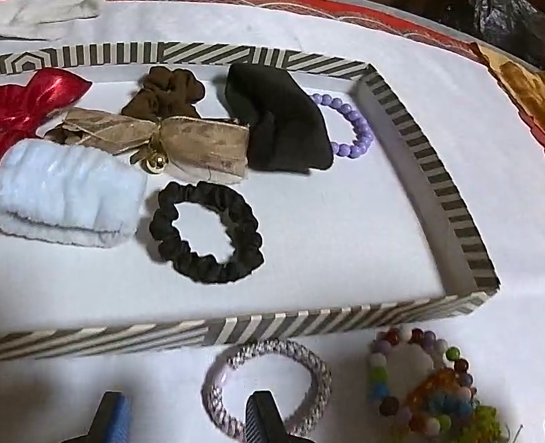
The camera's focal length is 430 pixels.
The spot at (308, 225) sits 27 centimetres from the camera.
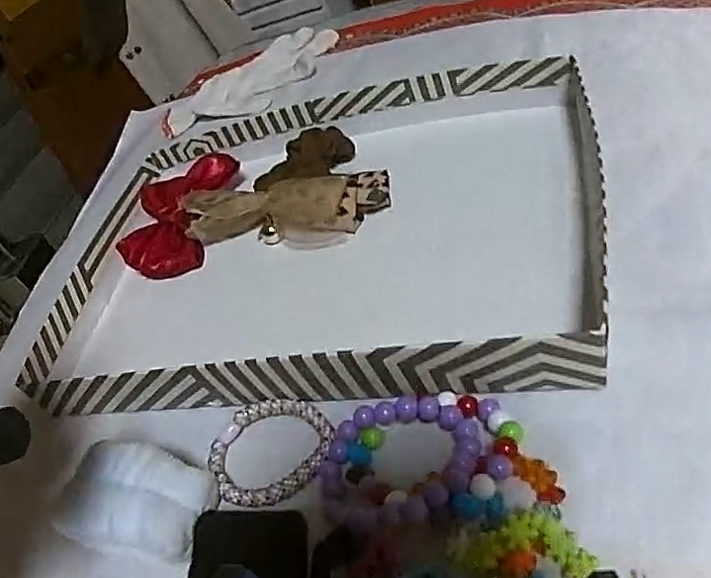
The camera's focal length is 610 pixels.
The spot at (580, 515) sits 19 centimetres from the camera.
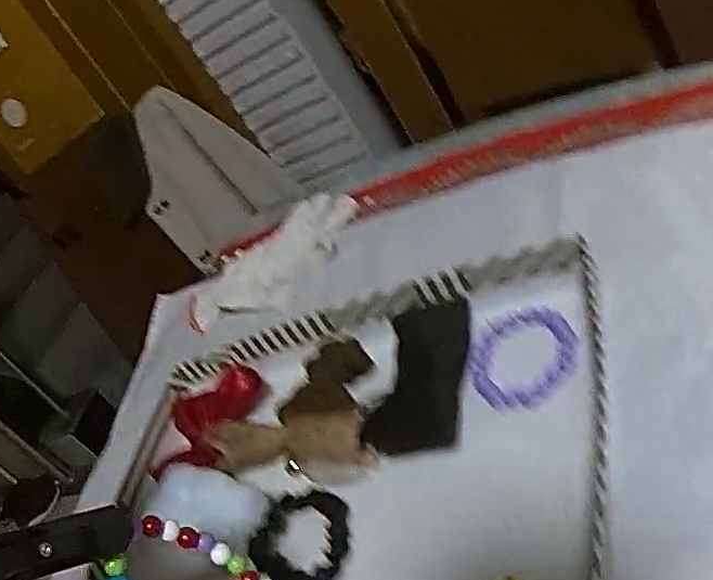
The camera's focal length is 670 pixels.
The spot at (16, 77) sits 117 centimetres from the camera.
